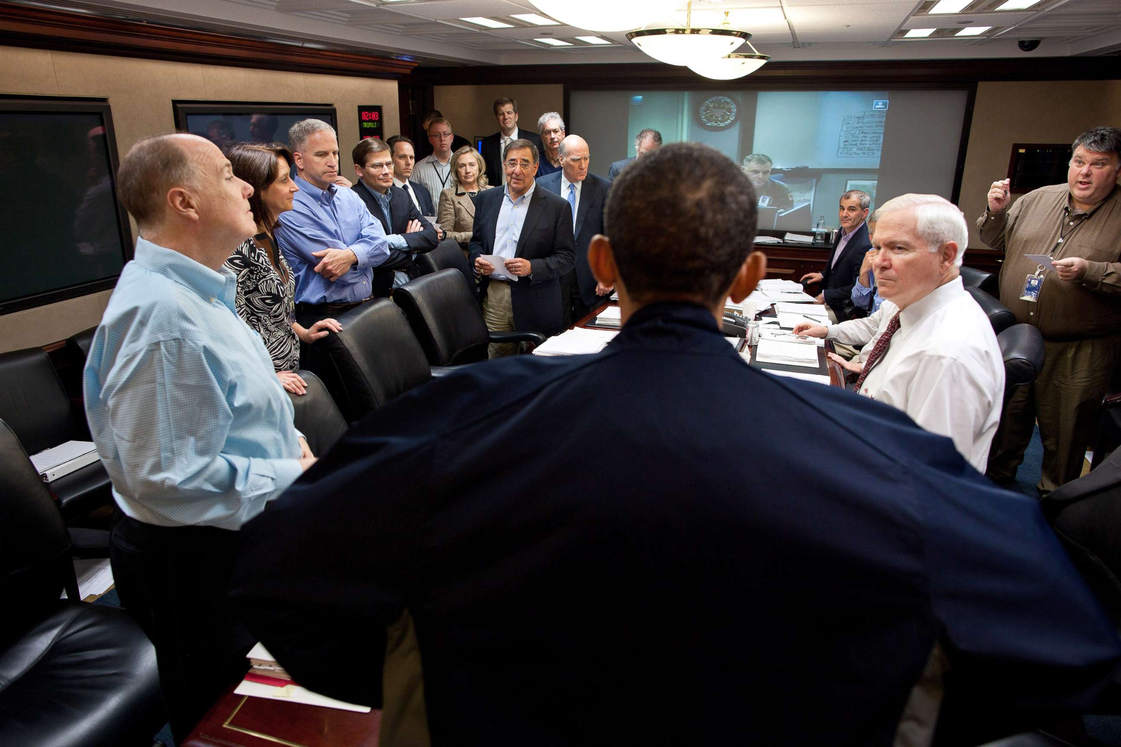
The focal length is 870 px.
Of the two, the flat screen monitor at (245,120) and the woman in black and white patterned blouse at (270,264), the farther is the flat screen monitor.
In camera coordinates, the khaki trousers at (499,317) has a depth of three hundred ninety-six centimetres.
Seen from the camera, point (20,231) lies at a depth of three hundred sixty-three centimetres.
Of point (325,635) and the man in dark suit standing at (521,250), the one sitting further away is the man in dark suit standing at (521,250).
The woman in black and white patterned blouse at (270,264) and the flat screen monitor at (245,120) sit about two hundred fifty-seven centimetres from each other.
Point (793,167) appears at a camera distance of seven hundred centimetres.
